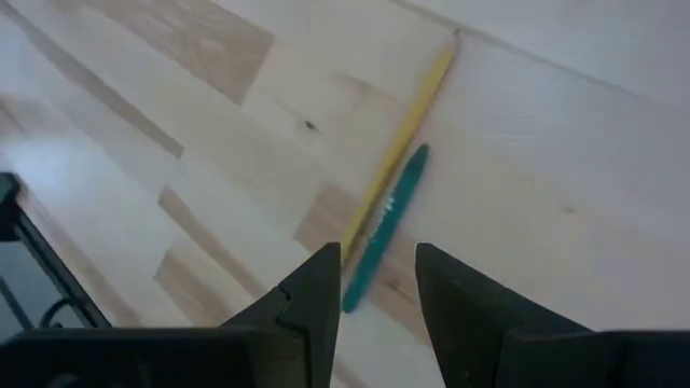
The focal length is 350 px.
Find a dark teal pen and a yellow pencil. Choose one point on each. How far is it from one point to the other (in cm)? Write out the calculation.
Dark teal pen: at (413, 170), depth ≈ 16.5 cm
Yellow pencil: at (432, 82), depth ≈ 16.6 cm
Difference across the image ≈ 4.3 cm
Depth difference = 16.6 - 16.5 = 0.1 cm
Total distance = √(difference across the image² + depth difference²) = √(4.3² + 0.1²) = 4.3 cm
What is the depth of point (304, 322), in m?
0.061
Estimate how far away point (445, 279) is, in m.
0.082
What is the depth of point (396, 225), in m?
0.170
